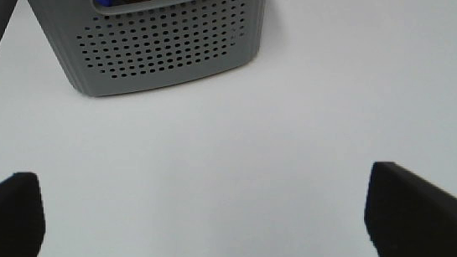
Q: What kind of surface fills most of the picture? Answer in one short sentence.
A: It is a plain, smooth, whitish surface.
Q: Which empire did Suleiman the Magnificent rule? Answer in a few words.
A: The Ottoman Empire
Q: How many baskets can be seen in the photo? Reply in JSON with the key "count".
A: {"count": 1}
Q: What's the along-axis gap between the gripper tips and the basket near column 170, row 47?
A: Around 32cm
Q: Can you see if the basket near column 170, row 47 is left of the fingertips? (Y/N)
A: Y
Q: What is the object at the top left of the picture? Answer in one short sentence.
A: It is a grey basket with rows of small holes in its side.
